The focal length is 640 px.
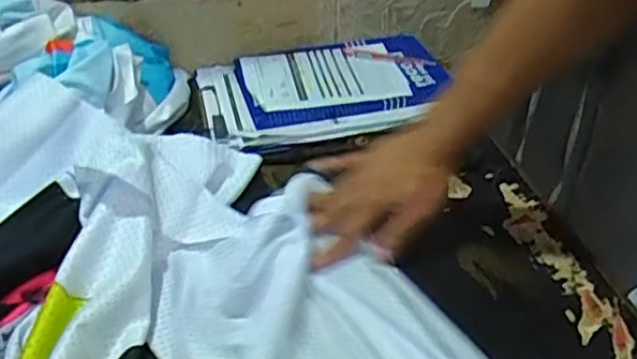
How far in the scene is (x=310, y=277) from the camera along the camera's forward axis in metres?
0.613

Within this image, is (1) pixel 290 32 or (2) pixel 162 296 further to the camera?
(1) pixel 290 32

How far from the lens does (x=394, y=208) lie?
2.066ft

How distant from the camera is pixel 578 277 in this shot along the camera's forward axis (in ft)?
2.032

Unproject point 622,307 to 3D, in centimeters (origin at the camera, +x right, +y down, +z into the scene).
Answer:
(28.2, 11.8, 59.6)

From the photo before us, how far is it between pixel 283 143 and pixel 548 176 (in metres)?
0.566

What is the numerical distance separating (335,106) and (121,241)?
364mm

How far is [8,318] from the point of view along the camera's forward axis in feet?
1.783

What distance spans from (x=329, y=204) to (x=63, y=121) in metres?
0.301

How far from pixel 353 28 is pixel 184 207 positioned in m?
0.469

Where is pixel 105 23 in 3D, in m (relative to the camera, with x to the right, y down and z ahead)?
(-0.291, -0.214, 0.877)

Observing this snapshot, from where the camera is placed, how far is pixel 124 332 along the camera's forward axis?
21.61 inches

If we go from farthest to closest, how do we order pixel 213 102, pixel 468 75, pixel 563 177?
1. pixel 563 177
2. pixel 213 102
3. pixel 468 75

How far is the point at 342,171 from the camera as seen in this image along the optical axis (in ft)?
2.288

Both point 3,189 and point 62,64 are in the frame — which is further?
point 62,64

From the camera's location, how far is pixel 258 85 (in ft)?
2.915

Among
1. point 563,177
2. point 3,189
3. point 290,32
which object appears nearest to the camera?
point 3,189

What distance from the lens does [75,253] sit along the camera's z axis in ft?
1.852

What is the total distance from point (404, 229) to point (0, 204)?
410 mm

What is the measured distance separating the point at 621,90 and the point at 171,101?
735 millimetres

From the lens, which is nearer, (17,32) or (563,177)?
(17,32)

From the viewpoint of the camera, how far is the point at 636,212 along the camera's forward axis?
4.175 feet

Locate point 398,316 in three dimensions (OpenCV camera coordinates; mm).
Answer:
(72, 124, 579)
